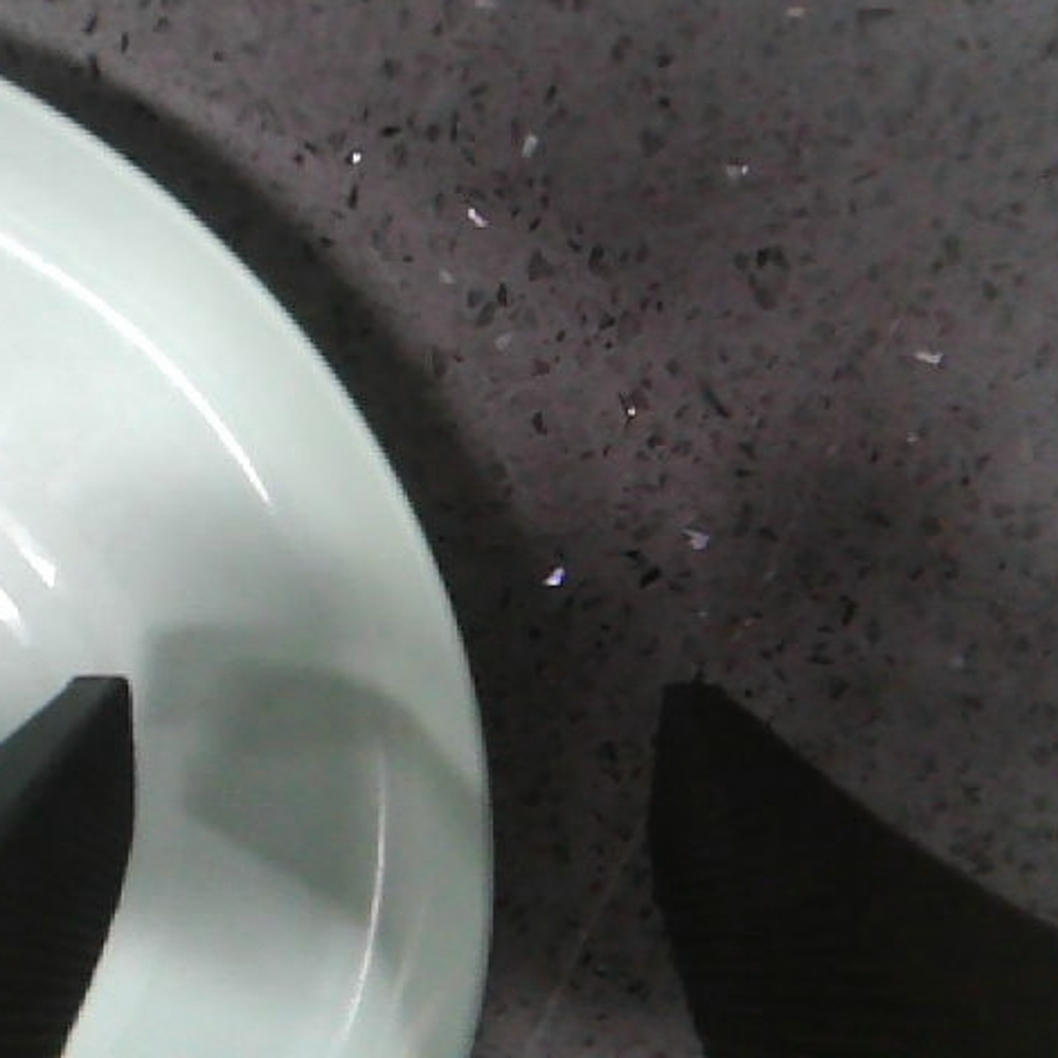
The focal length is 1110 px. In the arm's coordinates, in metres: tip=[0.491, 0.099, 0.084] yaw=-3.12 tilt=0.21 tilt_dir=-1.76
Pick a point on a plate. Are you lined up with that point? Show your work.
Plate: at (14, 444)
Going straight down, the gripper lands at: (394, 710)
Gap right in the picture: about -0.044 m
Gap up in the picture: about 0.030 m
Picture right, in the arm's axes = (cos(yaw), sin(yaw)) = (cos(-3.12), sin(-3.12)) = (-1.000, -0.022)
Picture up, in the arm's axes = (-sin(yaw), cos(yaw)) = (0.022, -1.000)
Move = gap right * picture right + gap up * picture up = -0.044 * (-1.000, -0.022) + 0.030 * (0.022, -1.000) = (0.045, -0.029) m
Goal = tip + move = (0.491, 0.099) + (0.045, -0.029) = (0.536, 0.070) m
Length of the move = sqrt(0.045^2 + (-0.029)^2) = 0.054 m
Lined up (within 0.02 m)? 0.054 >= 0.02, so no
